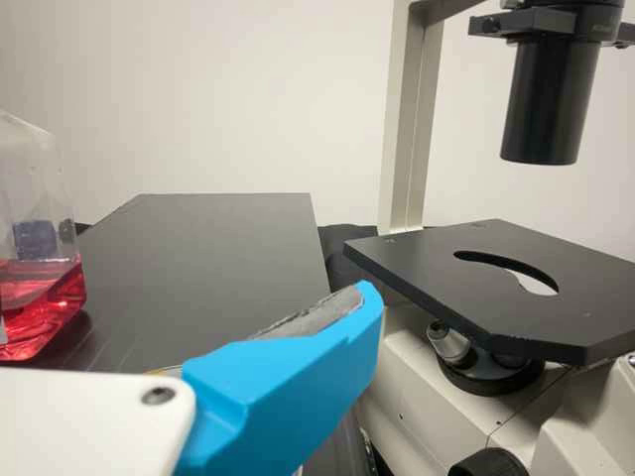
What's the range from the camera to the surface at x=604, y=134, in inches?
40.3in
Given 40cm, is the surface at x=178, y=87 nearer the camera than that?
no
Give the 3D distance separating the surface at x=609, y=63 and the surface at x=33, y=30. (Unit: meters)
1.269m
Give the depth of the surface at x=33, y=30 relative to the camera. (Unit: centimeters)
94.6cm
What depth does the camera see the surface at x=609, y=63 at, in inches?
38.4in
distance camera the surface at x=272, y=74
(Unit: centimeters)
99.5cm
